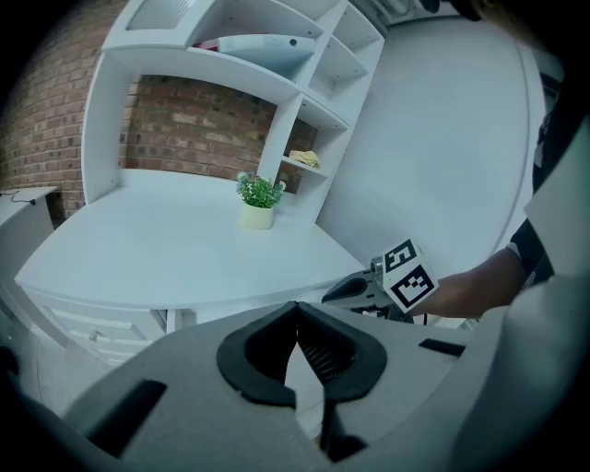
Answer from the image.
As seen in the photo, which lies farther from the camera: point x=336, y=135 or point x=354, y=300?
A) point x=336, y=135 B) point x=354, y=300
=> A) point x=336, y=135
camera to point x=346, y=175 distance pls
A) 0.639 meters B) 0.952 meters
=> B) 0.952 meters
Estimate depth: point x=340, y=232.
A) 0.990 meters B) 0.493 meters
=> A) 0.990 meters
Is point x=266, y=208 further back in the scene than point x=205, y=300?
A) No B) Yes
=> B) Yes
Is point x=191, y=174 less than 0.36 meters away from where the picture was taken?
A) Yes B) No
=> B) No
How far apart, point to point, are point x=336, y=135 and point x=205, y=300?
A) 1.627 meters B) 3.301 meters C) 0.802 meters
=> C) 0.802 meters
I need the actual distance from point x=346, y=175 to point x=191, y=174, not the on-screen one.
A) 0.359 meters B) 0.591 meters C) 1.597 meters D) 0.971 meters
=> D) 0.971 meters
